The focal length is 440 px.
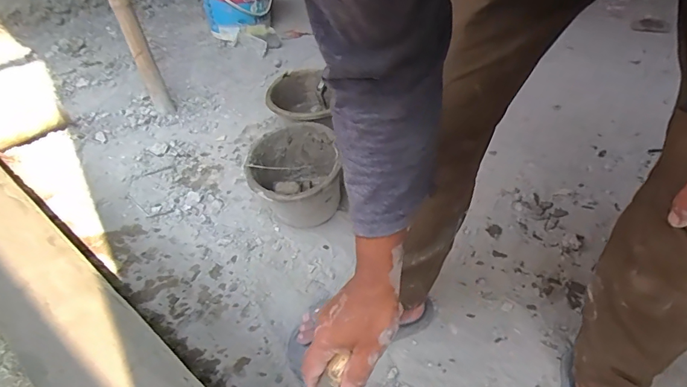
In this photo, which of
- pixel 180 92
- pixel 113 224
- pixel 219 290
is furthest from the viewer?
pixel 180 92

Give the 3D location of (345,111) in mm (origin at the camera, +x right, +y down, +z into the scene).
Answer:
(2, -72, 391)

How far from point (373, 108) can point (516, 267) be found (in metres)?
0.673

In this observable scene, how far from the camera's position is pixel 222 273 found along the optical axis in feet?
3.044

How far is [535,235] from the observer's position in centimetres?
98.7

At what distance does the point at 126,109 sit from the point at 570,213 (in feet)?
4.418

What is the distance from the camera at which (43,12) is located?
5.995ft

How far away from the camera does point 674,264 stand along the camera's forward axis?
485 mm

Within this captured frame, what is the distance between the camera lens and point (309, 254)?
3.146 feet

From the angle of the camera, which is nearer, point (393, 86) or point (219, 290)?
point (393, 86)

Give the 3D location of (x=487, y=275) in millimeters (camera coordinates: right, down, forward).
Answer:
(292, 167, 905)

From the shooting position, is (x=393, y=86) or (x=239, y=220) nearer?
(x=393, y=86)

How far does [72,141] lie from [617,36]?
1.973 meters

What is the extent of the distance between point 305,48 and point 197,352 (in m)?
1.412

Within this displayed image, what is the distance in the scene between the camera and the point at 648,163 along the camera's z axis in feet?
3.843

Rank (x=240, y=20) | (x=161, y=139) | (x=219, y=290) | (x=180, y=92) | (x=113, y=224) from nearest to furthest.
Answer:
(x=219, y=290), (x=113, y=224), (x=161, y=139), (x=180, y=92), (x=240, y=20)

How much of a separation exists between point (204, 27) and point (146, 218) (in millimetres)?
1311

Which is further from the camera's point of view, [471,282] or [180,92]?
[180,92]

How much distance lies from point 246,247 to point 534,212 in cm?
66.7

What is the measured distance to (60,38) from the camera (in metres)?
1.883

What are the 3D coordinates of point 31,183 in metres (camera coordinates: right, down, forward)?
(-0.778, -0.026, 1.099)

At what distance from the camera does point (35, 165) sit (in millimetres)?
1171

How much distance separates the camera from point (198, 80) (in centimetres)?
164.6
